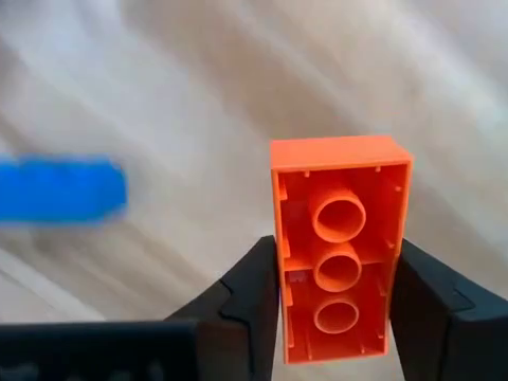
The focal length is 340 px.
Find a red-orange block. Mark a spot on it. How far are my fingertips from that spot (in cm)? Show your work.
Where the fingertips would meet: pixel (329, 249), depth ≈ 10.9 cm
Red-orange block: pixel (340, 176), depth ≈ 9.0 cm
Ahead = object depth - fingertip depth = 9.0 - 10.9 = -1.9 cm
Right of the fingertips ≈ 0.1 cm
Down from the fingertips ≈ -2.2 cm
Straight-line distance = √(ahead² + right² + down²) = √((-1.9)² + 0.1² + (-2.2)²) = 2.9 cm
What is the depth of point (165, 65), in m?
0.168
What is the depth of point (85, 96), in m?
0.168
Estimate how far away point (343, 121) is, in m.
0.175
